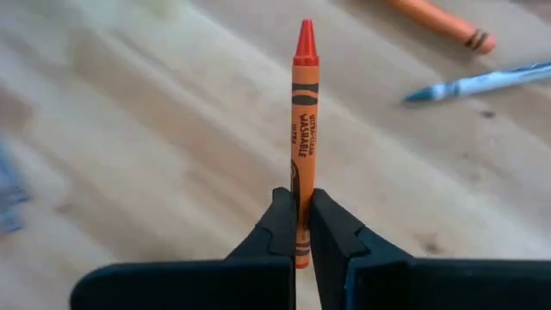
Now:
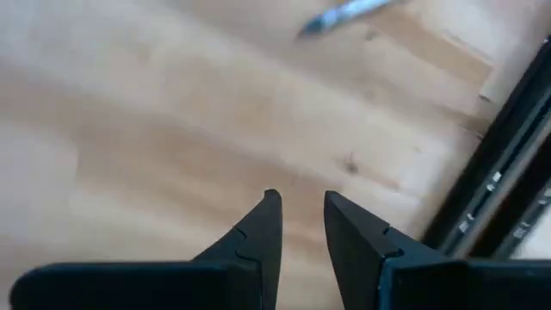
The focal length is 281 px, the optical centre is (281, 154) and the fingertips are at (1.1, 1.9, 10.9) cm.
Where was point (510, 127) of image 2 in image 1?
out of view
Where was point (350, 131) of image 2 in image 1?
[440, 209]
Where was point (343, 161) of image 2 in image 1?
[424, 240]
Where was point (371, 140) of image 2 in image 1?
[463, 226]
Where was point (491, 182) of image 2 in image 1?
out of view
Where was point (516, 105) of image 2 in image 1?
out of view
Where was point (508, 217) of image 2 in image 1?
out of view
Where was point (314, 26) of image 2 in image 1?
[424, 95]
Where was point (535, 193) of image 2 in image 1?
out of view
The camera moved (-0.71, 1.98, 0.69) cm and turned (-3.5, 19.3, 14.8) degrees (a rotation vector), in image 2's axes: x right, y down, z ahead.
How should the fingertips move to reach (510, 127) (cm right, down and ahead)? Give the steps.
Same point in image 1: out of view, so can't triangulate
Depth by eye ≈ 20.3 cm
Right of the camera ≈ 16.8 cm
Down from the camera ≈ -2.0 cm
Offset = (right, down, depth) − fingertips = (16.8, -2.0, 20.3) − (1.1, 1.9, 10.9) = (15.7, -3.9, 9.4) cm
If I closed now, would that point be between the fingertips? no
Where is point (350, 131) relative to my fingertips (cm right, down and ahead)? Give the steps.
Same point in image 1: (440, 209)
Lens distortion: small
Corrected for the turn = (440, 209) rotated by (3.5, -19.3, -14.8) degrees = (337, 160)
Shift in y = 160 − 131 = 29 px
Pixels from centre = 160 − 154 = 6 px
Depth = (focal length × move down − pixels from centre × move ahead) / shift = (281 × 1.98 − 6 × 0.69) / 29 = (556.38 − 4.14) / 29 = 552.24 / 29 = 19.0 cm
Right of the camera = (x − centre x) × depth / focal length = (350 − 281) × 19.0 / 281 = 4.7 cm
Down from the camera = (y − centre y) × depth / focal length = (131 − 154) × 19.0 / 281 = -1.6 cm
Offset = (right, down, depth) − fingertips = (4.7, -1.6, 19.0) − (1.1, 1.9, 10.9) = (3.6, -3.5, 8.1) cm
If I closed now, would that point be between the fingertips? no
